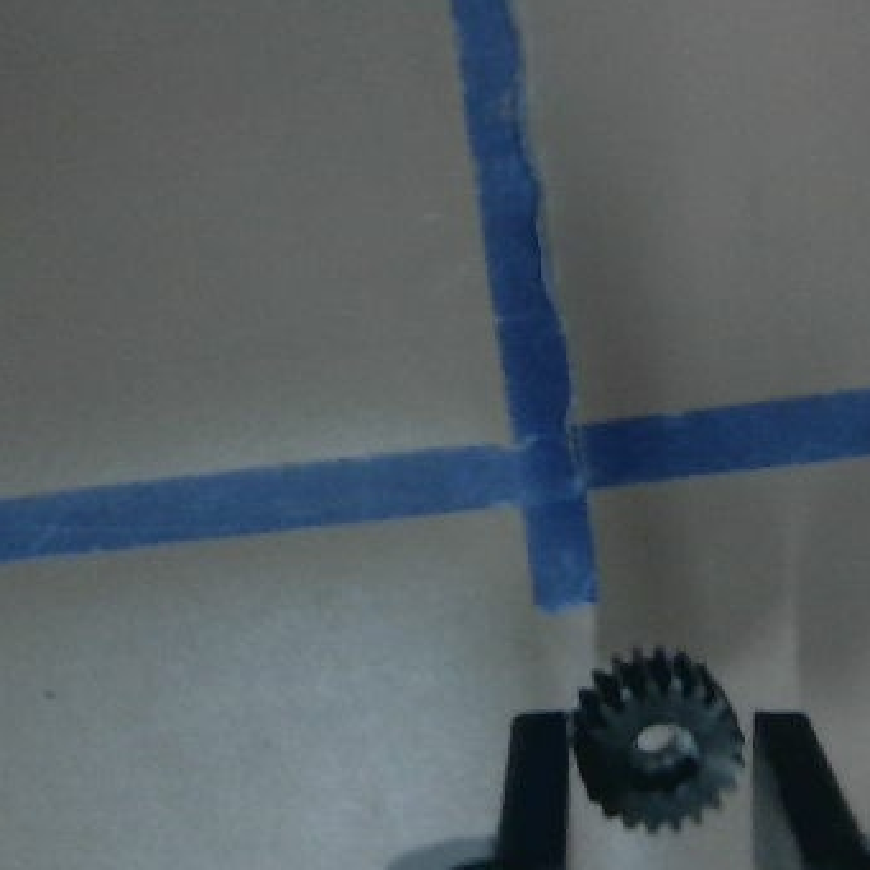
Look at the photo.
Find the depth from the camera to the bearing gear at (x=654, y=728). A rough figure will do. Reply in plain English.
I'd estimate 17 centimetres.
